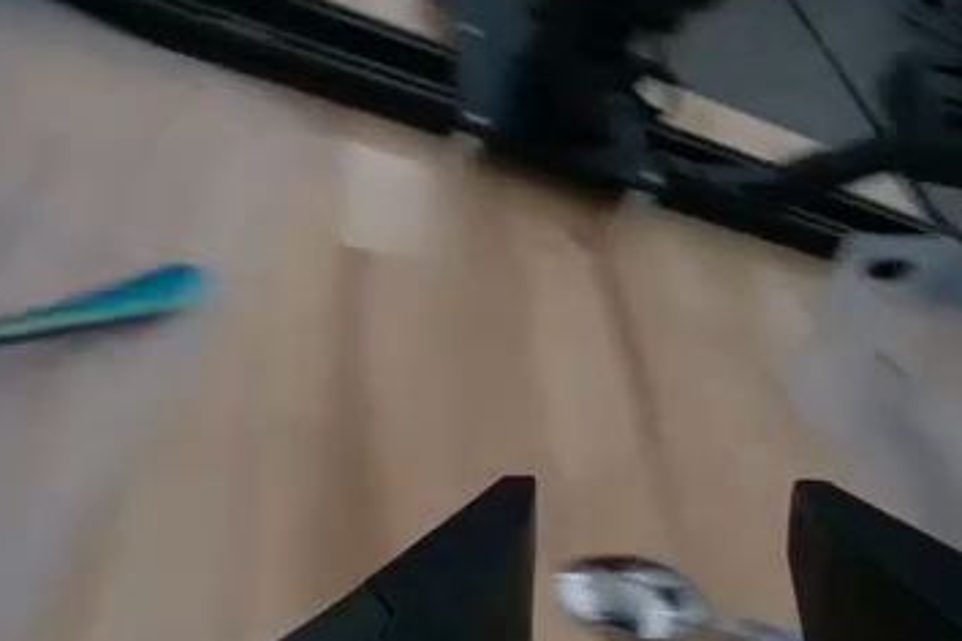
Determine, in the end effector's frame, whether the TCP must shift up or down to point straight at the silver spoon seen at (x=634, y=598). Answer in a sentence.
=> In the gripper's own frame, the vertical direction toward the silver spoon seen at (x=634, y=598) is down.
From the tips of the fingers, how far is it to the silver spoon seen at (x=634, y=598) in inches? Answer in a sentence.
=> From the end effector fingertips to the silver spoon seen at (x=634, y=598) it is 8.7 in.
